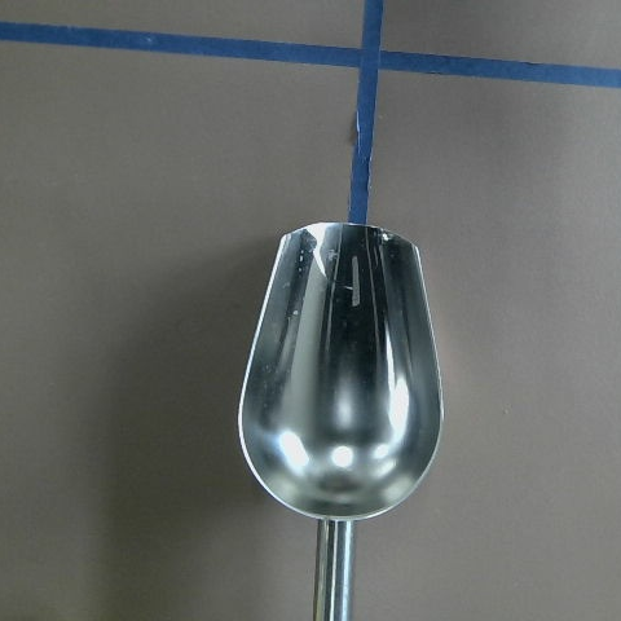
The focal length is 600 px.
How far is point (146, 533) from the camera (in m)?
0.33
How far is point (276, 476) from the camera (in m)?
0.28
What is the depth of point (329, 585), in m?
0.28
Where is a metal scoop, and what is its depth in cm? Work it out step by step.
Pixel: (339, 417)
Edges: (241, 406), (438, 439)
Size in pixels = √((438 − 241)² + (439 − 406)²) = 200 px
Real size ≈ 9.6 cm
Depth = focal length × real size ÷ size in pixels = 600 × 9.6 ÷ 200 = 28.8 cm
